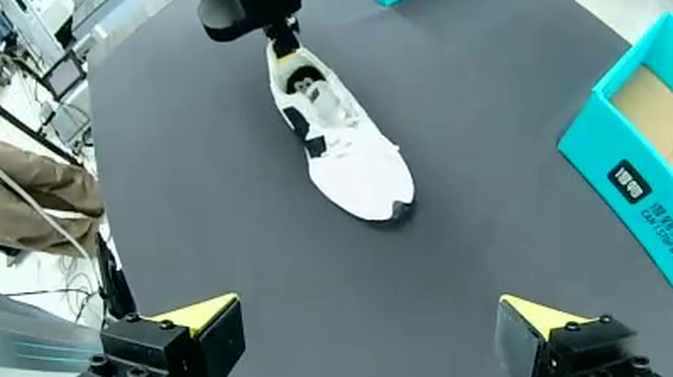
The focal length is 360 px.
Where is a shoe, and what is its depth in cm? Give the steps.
Pixel: (357, 169)
Endpoints: (306, 156), (363, 108)
Size in the image = √((363 - 306)² + (156 - 108)²) = 75 px
Physical size ≈ 9.9 cm
Depth = focal length × physical size / size in the image = 360 × 9.9 / 75 = 47.5 cm
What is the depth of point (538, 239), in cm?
42.0
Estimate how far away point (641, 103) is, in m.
0.47
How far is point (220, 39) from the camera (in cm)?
35.5
